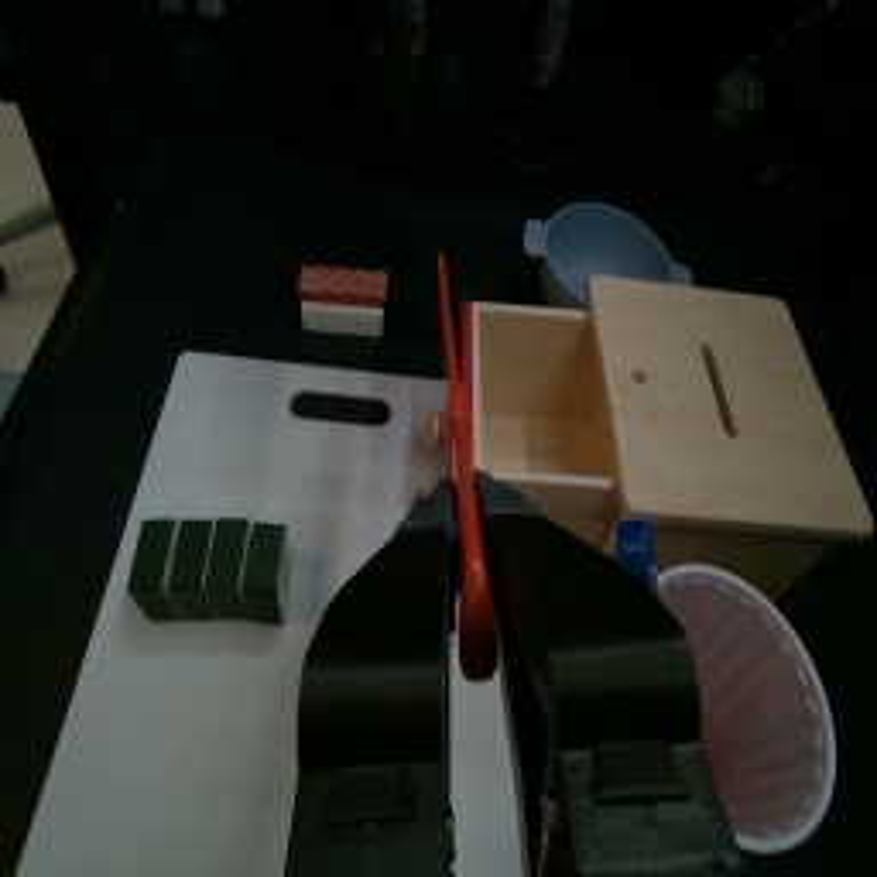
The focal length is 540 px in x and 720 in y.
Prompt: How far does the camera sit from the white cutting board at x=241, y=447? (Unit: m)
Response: Roughly 0.401m from the viewpoint.

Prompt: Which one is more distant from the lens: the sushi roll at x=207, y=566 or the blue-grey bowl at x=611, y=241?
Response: The blue-grey bowl is the farther one.

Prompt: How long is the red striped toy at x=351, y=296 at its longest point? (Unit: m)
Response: Around 0.069m, longest side.

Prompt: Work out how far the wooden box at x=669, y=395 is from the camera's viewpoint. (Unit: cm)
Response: Approximately 31.2cm.

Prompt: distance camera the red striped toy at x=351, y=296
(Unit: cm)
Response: Estimated at 45.0cm.

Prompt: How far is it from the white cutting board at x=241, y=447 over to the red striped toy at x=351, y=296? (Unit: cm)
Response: Around 13.0cm.

